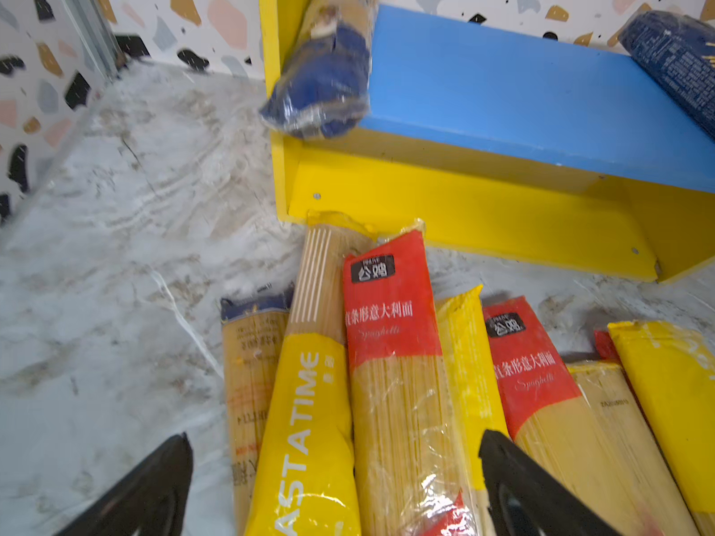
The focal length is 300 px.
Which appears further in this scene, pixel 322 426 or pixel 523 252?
pixel 523 252

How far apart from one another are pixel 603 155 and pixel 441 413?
24.8 centimetres

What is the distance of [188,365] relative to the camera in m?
0.27

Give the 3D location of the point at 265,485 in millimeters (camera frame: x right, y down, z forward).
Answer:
(-61, 135, 190)

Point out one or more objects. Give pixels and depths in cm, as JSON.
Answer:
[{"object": "shelf", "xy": [472, 218], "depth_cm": 40.6}, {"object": "yellow-ended pack", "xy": [309, 394], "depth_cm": 22.2}]

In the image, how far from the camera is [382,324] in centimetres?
24.6

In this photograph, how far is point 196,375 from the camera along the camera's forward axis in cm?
26.3

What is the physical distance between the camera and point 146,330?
27.4 centimetres

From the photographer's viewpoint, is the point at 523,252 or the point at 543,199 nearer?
the point at 523,252

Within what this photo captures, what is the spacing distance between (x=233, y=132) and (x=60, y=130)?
0.832 ft

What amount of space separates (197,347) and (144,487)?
0.23 metres

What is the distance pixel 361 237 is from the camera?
0.34 m

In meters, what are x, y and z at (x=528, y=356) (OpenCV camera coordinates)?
(0.159, 0.078, 0.289)

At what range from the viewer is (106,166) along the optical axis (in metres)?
0.36

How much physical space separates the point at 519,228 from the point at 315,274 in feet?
0.93

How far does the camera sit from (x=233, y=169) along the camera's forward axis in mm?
391

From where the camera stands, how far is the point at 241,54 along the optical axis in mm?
491

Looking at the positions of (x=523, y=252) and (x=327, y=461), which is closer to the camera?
(x=327, y=461)
